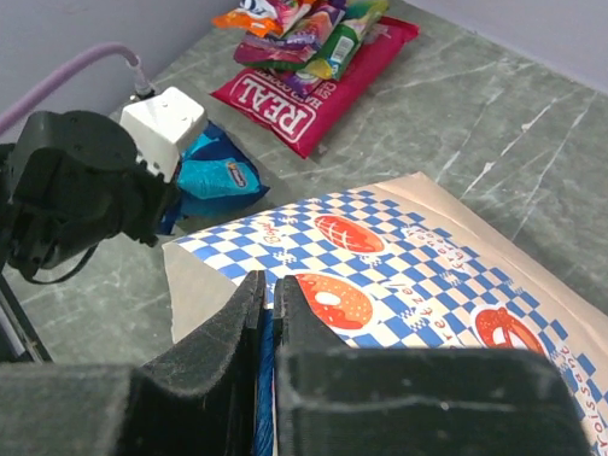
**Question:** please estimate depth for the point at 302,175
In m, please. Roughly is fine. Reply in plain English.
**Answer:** Looking through the camera, the point at 302,175 is about 0.62 m away.

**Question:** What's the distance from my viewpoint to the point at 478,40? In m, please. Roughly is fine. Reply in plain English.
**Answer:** From the viewpoint of this photo, the point at 478,40 is 0.65 m away.

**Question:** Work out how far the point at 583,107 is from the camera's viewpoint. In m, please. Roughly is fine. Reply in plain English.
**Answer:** The camera depth at the point at 583,107 is 0.57 m.

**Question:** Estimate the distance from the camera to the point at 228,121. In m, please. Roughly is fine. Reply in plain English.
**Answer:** Looking through the camera, the point at 228,121 is about 0.69 m away.

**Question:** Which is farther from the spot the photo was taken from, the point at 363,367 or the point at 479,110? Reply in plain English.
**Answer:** Measured from the camera, the farther of the point at 363,367 and the point at 479,110 is the point at 479,110.

